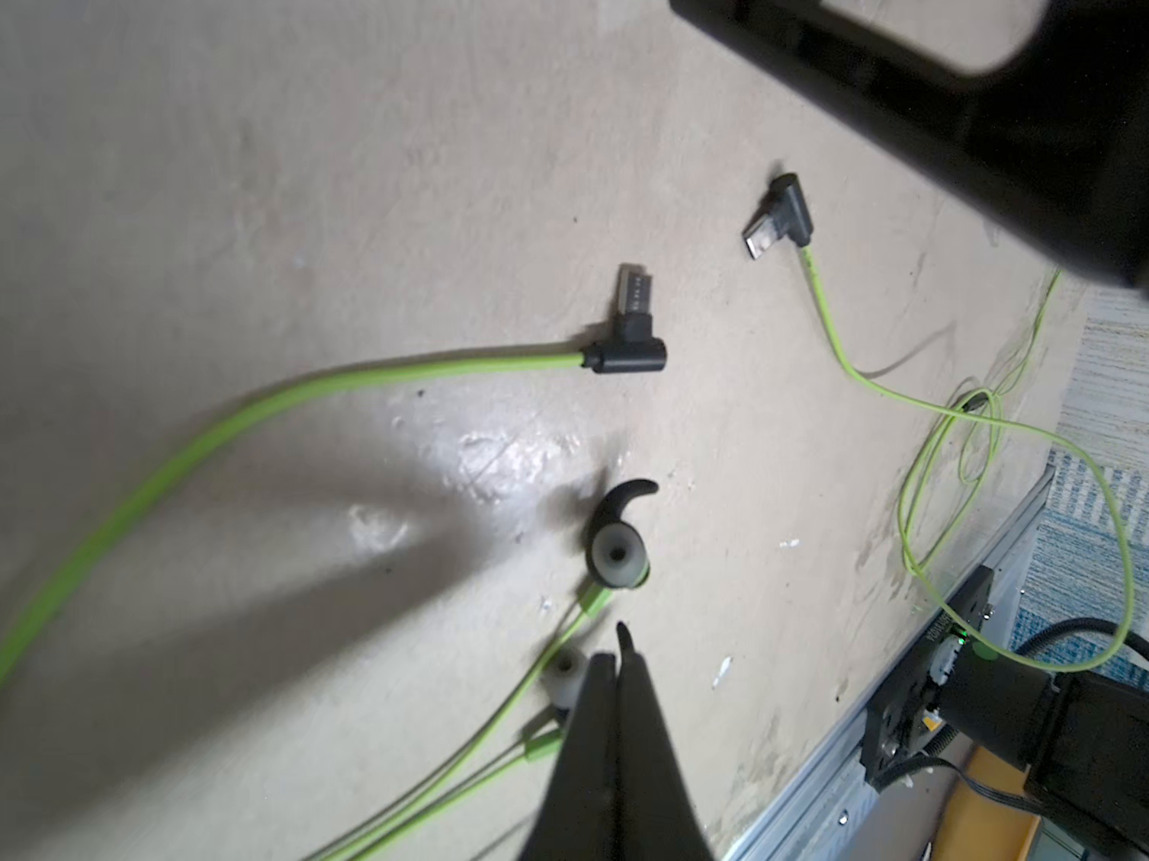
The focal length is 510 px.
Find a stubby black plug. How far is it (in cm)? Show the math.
Location: (633, 351)
Endpoints: (621, 271), (625, 372)
Size in pixels = √((625 - 621)² + (372 - 271)²) = 101 px
Actual size ≈ 2.0 cm
Distance = focal length × actual size / size in pixels = 510 × 2.0 / 101 = 10.1 cm
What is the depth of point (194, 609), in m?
0.075
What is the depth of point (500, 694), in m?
0.117
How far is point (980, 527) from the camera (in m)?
0.382
